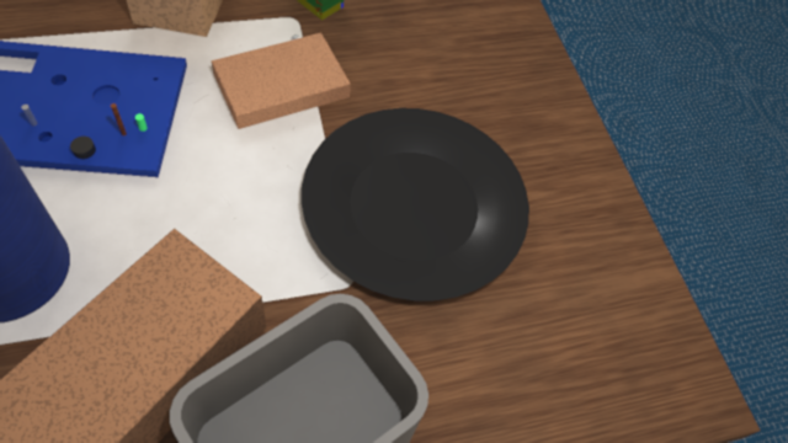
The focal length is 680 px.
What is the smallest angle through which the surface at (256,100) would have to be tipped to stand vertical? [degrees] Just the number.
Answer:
90
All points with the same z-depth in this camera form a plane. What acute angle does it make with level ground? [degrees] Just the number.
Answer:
32
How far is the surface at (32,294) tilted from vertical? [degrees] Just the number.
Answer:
0
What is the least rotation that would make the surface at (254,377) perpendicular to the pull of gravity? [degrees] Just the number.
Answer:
90
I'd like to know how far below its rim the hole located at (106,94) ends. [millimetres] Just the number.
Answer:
4
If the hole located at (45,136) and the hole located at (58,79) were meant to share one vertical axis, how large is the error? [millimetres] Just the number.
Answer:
68
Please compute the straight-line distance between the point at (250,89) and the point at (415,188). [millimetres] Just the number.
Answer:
185
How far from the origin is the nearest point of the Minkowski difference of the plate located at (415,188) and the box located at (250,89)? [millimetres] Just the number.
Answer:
38
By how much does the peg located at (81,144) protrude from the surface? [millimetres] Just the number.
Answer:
9
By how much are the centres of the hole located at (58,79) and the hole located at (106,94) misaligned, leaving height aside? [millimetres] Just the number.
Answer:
49
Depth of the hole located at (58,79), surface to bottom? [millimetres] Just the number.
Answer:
9
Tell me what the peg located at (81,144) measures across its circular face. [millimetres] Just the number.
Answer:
19
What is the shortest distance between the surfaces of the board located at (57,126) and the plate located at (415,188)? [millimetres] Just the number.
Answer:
129
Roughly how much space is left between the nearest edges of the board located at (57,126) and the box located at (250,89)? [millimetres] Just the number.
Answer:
28
